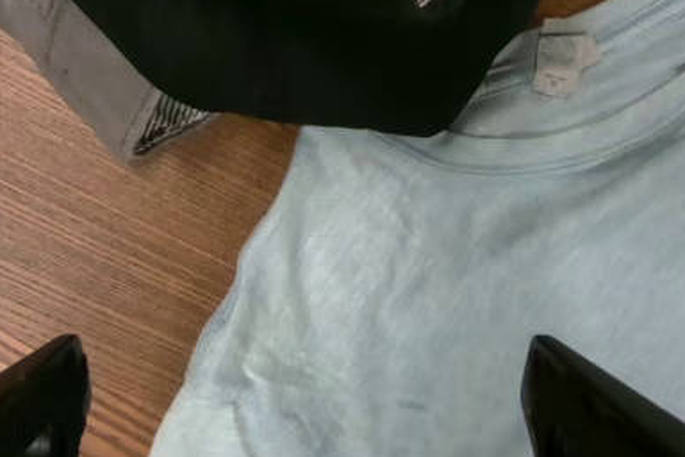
The fabric at 637,220 sits on which side of the fingers, left or right?
(A) left
(B) right
B
How far forward is the fabric at 637,220, measured from the fingertips along where the gripper points?
(A) 22.6 cm
(B) 13.5 cm
B
